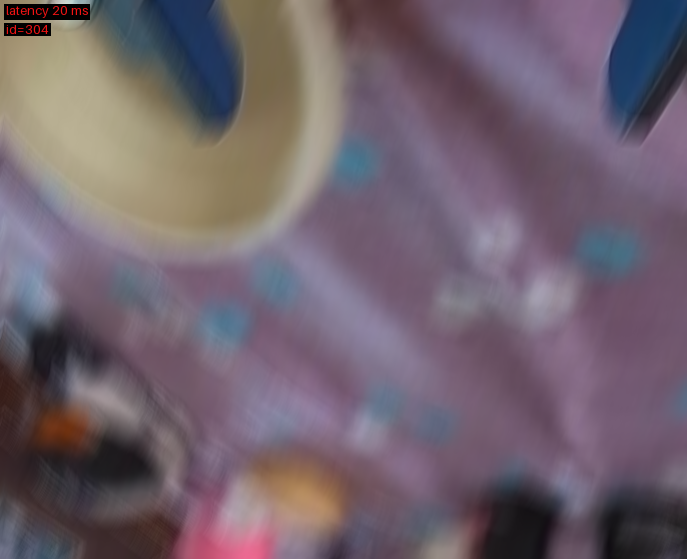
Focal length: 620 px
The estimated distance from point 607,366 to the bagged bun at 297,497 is 11 inches.
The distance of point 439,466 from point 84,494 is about 11 inches.
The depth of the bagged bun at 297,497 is 17 inches.
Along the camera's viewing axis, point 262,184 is 8 inches out.
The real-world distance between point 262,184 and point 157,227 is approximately 2 inches.
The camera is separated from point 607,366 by 10 inches.
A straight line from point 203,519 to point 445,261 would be 15 inches long.
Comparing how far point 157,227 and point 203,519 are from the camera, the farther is point 203,519.
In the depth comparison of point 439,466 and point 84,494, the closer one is point 439,466.
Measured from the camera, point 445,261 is 9 inches away.
